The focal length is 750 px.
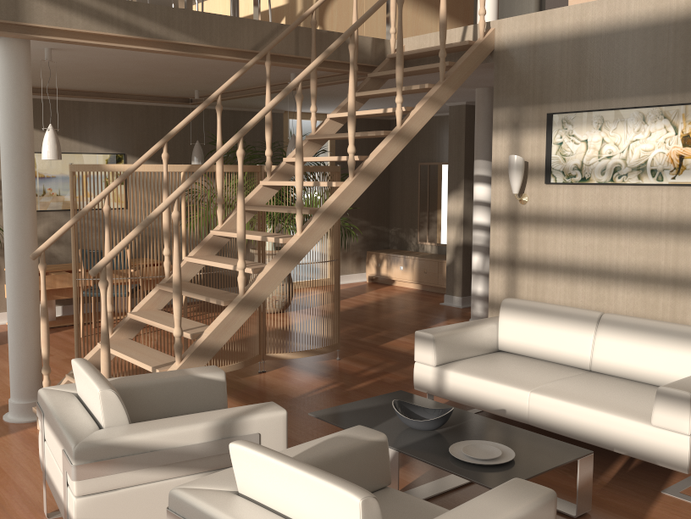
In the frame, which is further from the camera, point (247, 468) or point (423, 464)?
point (423, 464)

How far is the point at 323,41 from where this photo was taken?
588 cm

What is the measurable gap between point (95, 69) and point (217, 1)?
2506 millimetres

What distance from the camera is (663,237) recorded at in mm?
4729

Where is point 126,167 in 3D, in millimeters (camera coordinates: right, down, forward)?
(-1483, -622, 5019)

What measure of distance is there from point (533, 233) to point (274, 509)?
12.0 feet

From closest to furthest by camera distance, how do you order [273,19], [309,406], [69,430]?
[69,430] → [309,406] → [273,19]

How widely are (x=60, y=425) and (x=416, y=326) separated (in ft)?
17.2

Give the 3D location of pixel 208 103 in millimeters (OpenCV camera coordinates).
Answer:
(-943, -1077, 5124)

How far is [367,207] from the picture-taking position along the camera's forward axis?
435 inches

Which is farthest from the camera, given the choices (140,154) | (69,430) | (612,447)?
(140,154)

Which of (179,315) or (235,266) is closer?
(179,315)

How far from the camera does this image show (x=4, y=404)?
5074 millimetres

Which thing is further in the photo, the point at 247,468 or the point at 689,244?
the point at 689,244

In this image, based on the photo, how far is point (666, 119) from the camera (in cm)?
465

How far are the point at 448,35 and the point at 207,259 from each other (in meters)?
2.64

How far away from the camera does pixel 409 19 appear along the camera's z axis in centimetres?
786

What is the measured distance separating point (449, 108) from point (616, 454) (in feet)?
17.8

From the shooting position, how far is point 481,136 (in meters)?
7.33

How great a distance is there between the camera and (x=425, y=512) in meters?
2.67

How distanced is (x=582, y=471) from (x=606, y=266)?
1898mm

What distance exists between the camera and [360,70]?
20.4ft

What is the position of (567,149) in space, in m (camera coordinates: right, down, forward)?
(1.51, -0.75, 5.17)
